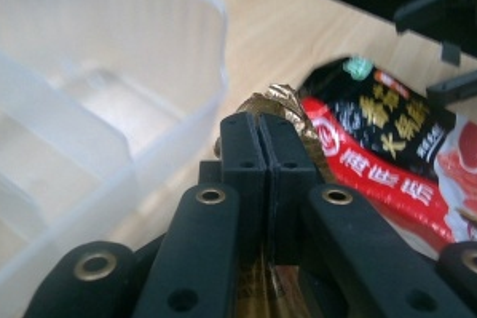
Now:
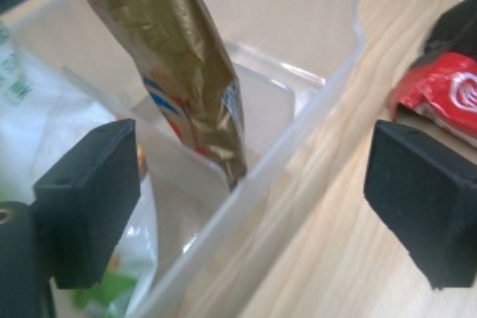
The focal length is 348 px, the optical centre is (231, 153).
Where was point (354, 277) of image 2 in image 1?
out of view
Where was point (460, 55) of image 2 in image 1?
[319, 103]
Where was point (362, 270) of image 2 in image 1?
hidden
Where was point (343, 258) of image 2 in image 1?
hidden
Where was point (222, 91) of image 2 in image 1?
moved
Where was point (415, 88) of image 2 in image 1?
hidden
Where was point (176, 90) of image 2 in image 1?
moved
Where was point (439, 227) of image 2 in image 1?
on the gripper
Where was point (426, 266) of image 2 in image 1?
on the gripper
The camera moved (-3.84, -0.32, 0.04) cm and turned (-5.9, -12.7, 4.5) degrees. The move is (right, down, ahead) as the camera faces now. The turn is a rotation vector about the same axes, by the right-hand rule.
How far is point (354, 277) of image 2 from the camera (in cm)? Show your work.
Same point in image 1: out of view, so can't triangulate
Depth by eye ~ 18.3 cm
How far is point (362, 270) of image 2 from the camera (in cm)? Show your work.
Same point in image 1: hidden, so can't triangulate
Depth by eye ~ 18.5 cm
